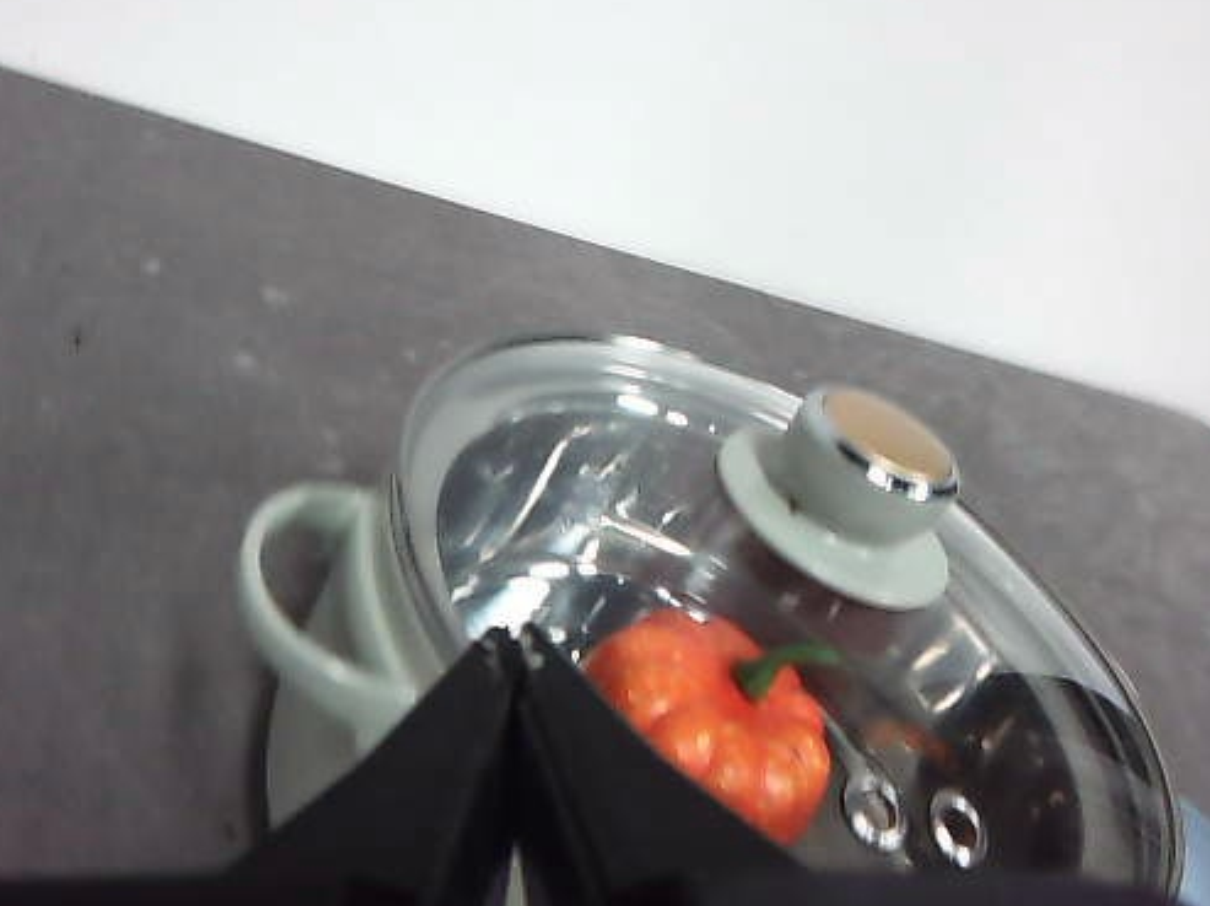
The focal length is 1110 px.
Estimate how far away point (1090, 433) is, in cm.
94.8
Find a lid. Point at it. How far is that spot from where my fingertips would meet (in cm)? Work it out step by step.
Where the fingertips would meet: pixel (511, 661), depth ≈ 13.3 cm
Lid: pixel (587, 484), depth ≈ 39.8 cm
Forward = object depth − fingertip depth = 39.8 − 13.3 = 26.5 cm
Right of the fingertips ≈ 2.7 cm
Down from the fingertips ≈ -0.9 cm
Straight-line distance = √(forward² + right² + down²) = √(26.5² + 2.7² + (-0.9)²) = 26.7 cm
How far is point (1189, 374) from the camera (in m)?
1.07
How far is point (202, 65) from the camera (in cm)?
71.6
